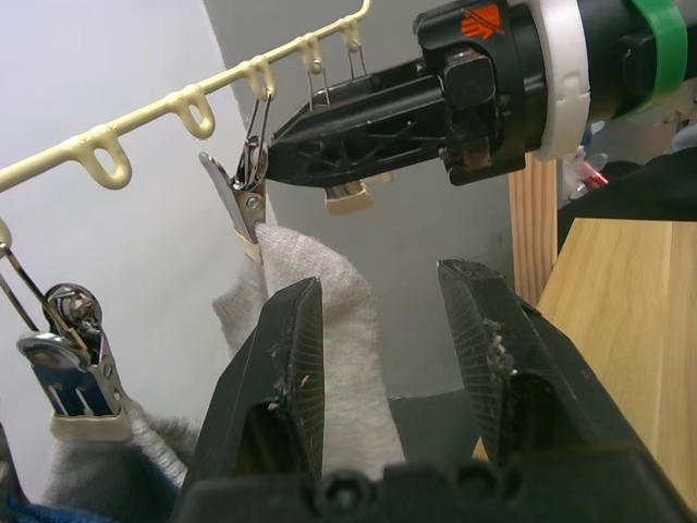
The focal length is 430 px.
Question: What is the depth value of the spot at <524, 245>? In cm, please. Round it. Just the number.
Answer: 51

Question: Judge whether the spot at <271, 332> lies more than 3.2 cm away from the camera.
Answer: Yes

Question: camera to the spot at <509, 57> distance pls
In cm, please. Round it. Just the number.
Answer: 14

